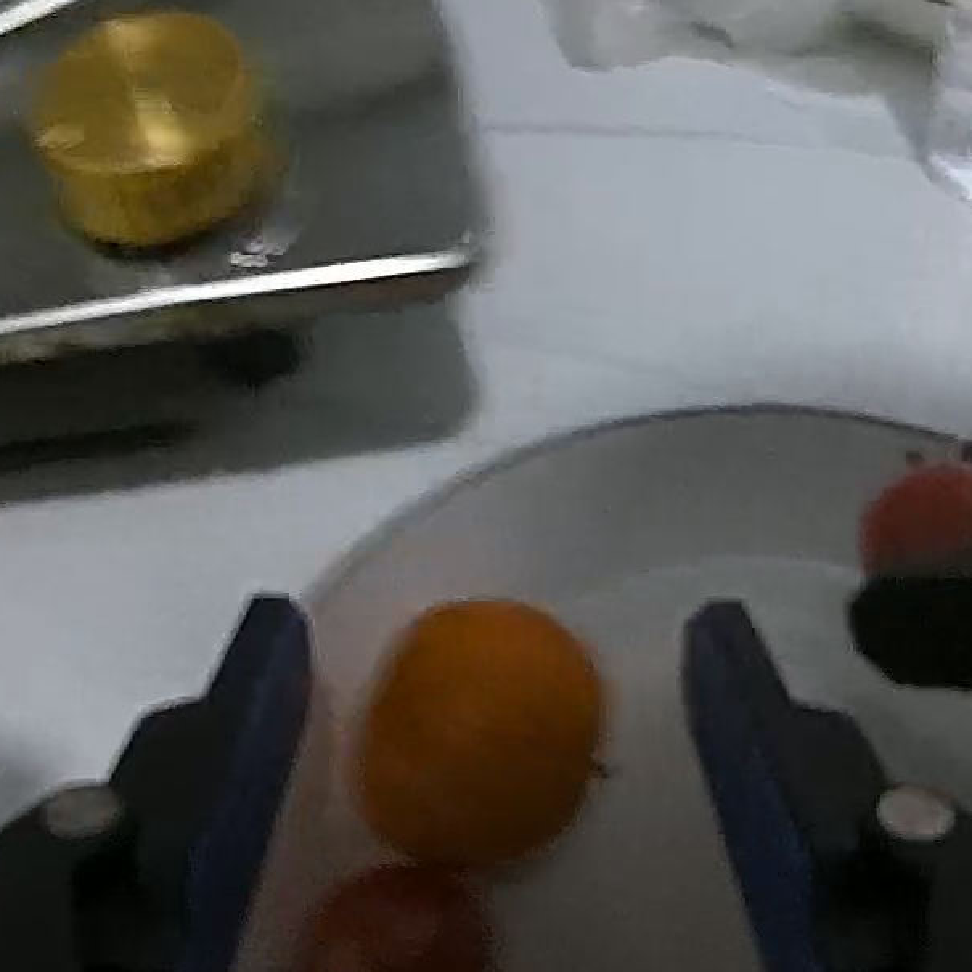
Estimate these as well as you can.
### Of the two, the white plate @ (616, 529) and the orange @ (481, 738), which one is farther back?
the white plate

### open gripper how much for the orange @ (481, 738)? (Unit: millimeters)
32 mm

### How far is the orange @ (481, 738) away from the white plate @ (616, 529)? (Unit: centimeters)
6.0 cm

